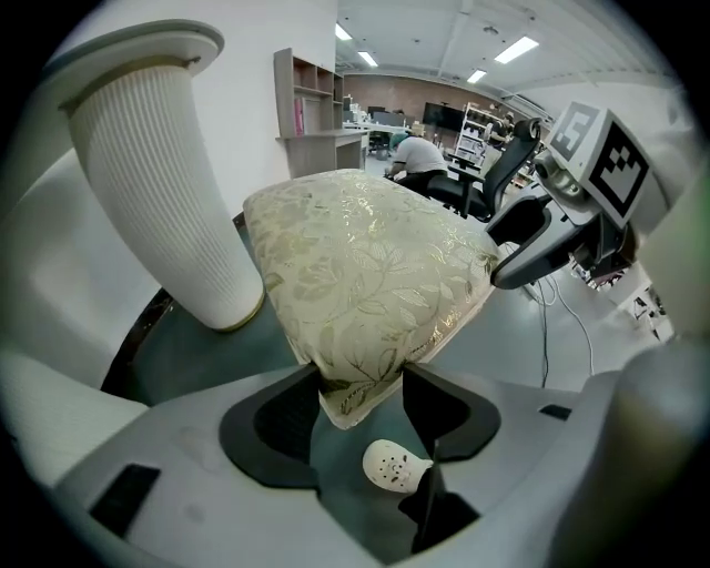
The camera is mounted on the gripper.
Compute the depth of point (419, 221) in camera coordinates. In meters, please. about 0.142 m
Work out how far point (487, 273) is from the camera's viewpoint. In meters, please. about 0.121 m
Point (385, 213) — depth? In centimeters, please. about 14.6 cm
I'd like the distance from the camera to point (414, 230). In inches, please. about 5.3 in
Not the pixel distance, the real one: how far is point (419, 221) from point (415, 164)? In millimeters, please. about 1662 mm
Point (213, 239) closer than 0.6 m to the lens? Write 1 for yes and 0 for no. 1
